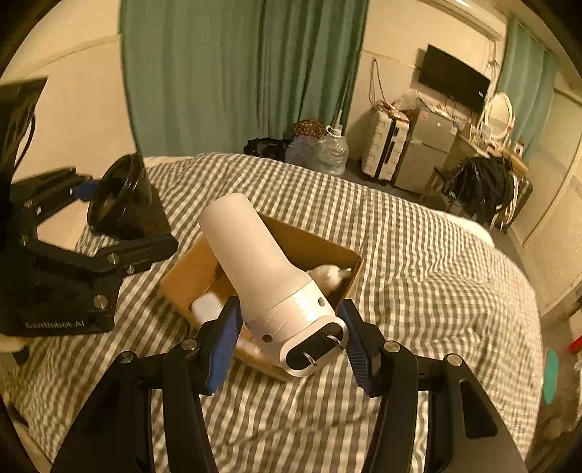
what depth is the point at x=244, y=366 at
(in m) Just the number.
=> 0.292
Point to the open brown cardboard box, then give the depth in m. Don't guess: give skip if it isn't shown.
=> x=313, y=247, 0.334 m
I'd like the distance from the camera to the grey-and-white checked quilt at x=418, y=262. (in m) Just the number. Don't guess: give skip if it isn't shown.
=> 0.421
